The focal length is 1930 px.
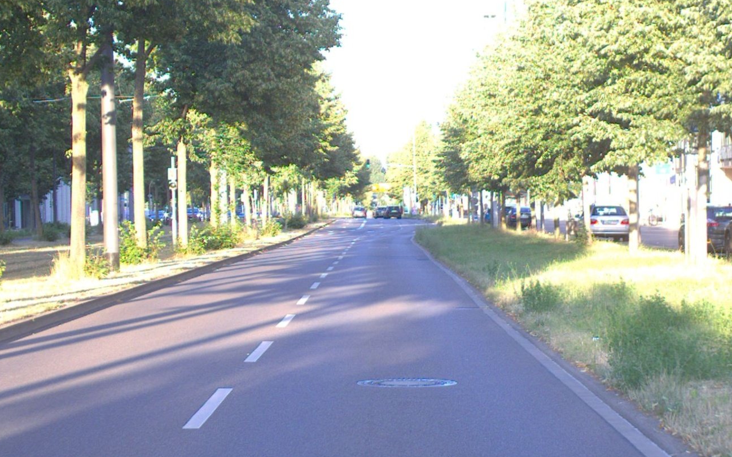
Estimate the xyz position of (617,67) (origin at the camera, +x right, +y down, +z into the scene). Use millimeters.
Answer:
(4944, -3135, 37893)

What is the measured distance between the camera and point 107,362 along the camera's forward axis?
19.4 metres

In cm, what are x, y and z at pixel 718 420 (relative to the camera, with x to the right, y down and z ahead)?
(229, 124, 1248)

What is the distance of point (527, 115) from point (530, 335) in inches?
1339

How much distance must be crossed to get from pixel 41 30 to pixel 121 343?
8.17 m

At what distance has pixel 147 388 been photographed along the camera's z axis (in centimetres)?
1667

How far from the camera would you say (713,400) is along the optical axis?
1351 cm

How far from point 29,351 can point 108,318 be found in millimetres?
6151

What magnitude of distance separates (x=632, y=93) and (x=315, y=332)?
1538 centimetres

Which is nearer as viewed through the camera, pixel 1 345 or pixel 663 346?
pixel 663 346

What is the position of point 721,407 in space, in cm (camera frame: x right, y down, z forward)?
(238, 119, 1288)

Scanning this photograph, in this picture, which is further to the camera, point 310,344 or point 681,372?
point 310,344

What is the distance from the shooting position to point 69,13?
29.0 meters

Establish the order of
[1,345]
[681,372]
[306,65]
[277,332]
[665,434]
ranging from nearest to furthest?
[665,434] < [681,372] < [1,345] < [277,332] < [306,65]

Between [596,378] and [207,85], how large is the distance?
127 feet

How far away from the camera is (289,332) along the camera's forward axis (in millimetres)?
24415

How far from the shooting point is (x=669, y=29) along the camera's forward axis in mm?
36231

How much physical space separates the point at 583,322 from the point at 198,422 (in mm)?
10093

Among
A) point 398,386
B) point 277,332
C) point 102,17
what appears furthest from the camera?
point 102,17

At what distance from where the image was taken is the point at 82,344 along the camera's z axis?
2210 centimetres

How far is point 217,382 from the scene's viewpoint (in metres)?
17.3

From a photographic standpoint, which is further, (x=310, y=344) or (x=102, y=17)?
(x=102, y=17)

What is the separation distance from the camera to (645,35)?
36.6 m
